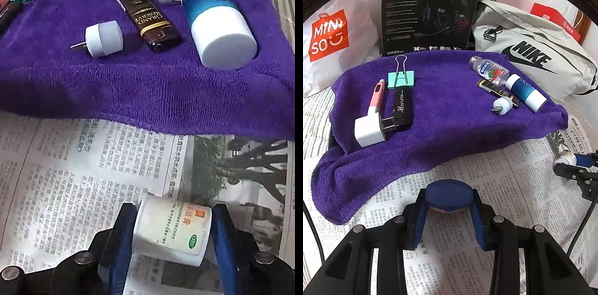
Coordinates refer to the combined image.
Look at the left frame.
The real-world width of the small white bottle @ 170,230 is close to 32 millimeters.
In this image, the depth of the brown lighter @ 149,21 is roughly 163 millimeters.
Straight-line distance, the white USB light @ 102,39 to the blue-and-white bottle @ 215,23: 72 millimeters.
